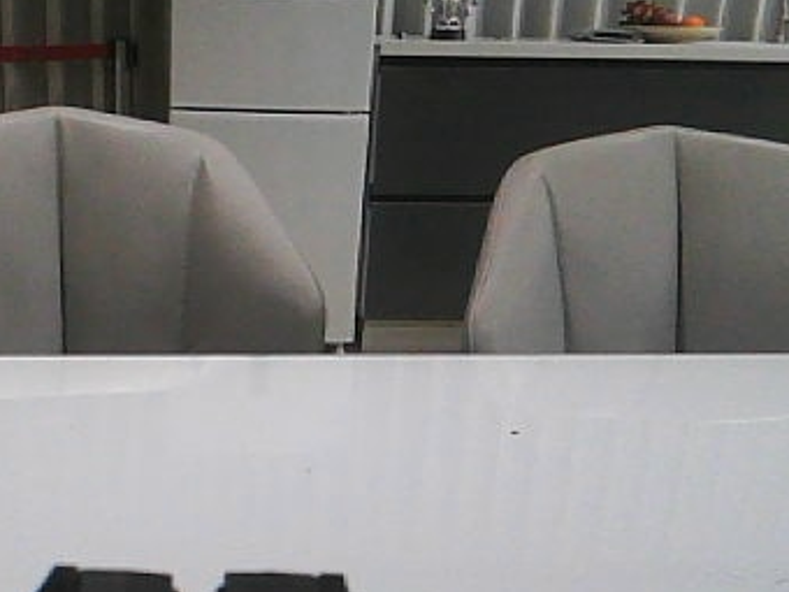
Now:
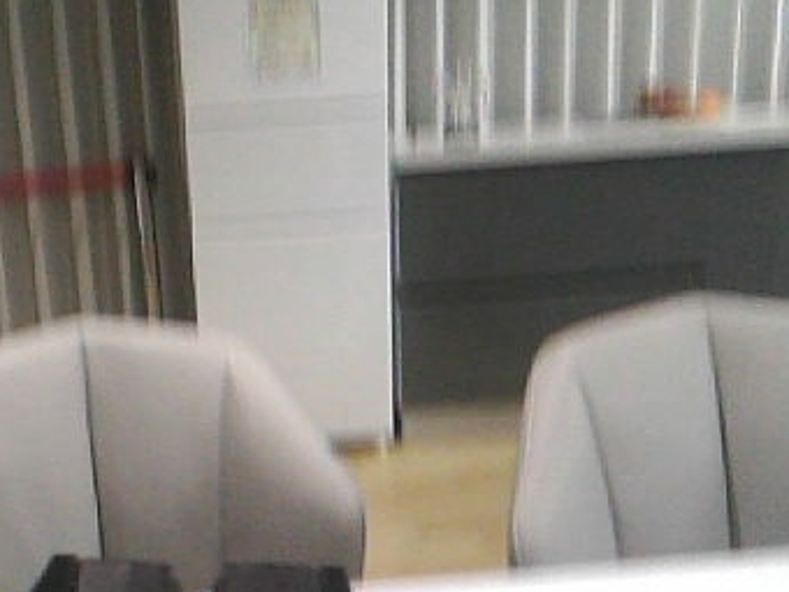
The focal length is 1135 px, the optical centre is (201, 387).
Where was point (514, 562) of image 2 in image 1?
[465, 349]
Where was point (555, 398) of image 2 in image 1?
[523, 198]
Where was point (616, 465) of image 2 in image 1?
[574, 270]
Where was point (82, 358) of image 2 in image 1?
[56, 133]
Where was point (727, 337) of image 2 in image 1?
[693, 151]
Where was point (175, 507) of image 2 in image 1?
[139, 292]
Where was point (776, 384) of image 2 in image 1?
[736, 203]
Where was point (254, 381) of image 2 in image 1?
[226, 173]
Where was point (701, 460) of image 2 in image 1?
[657, 274]
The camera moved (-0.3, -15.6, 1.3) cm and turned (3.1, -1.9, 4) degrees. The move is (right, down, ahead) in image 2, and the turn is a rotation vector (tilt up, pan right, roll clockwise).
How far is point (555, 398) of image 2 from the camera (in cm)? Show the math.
In image 1: (523, 198)
Lens distortion: small
Without the rotation = (523, 198) rotated by (-3.1, 1.9, -4) degrees = (549, 236)
Shift in y = 236 - 398 = -162 px
Pixels from centre = 236 - 387 = -151 px
Depth = (focal length * move down - pixels from centre * move ahead) / shift = (1135 * (-15.6) - (-151) * 1.3) / (-162) = (-17706 - (-196.3)) / (-162) = -17509.7 / (-162) = 108.1 cm
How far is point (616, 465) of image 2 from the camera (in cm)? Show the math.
In image 1: (574, 270)
Lens distortion: small
Without the rotation = (574, 270) rotated by (-3.1, 1.9, -4) degrees = (607, 304)
Shift in y = 304 - 465 = -161 px
Pixels from centre = 304 - 387 = -83 px
Depth = (focal length * move down - pixels from centre * move ahead) / shift = (1135 * (-15.6) - (-83) * 1.3) / (-161) = (-17706 - (-107.9)) / (-161) = -17598.1 / (-161) = 109.3 cm
